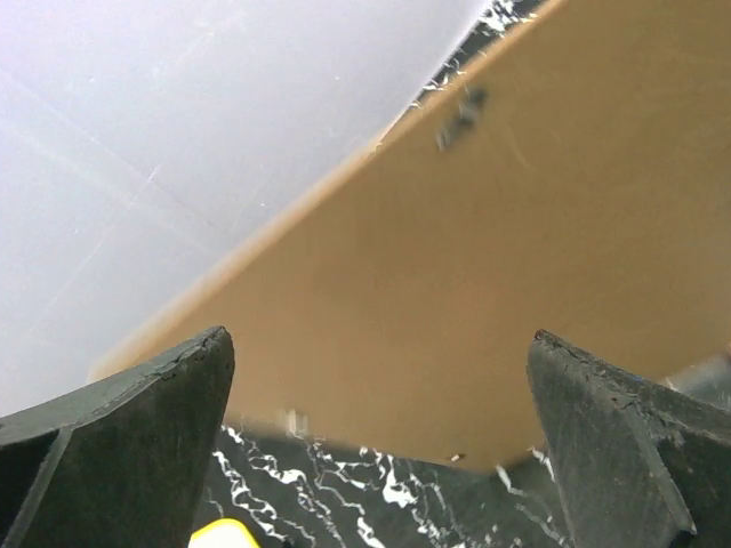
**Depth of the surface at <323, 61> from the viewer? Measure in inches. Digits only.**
24.8

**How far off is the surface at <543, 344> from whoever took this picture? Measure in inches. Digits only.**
5.2

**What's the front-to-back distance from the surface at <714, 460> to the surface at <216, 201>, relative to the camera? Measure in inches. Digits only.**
22.3

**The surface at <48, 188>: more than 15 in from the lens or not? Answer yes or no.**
yes

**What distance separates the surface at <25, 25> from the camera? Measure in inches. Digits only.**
17.1

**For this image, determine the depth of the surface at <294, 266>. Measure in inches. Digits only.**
7.5

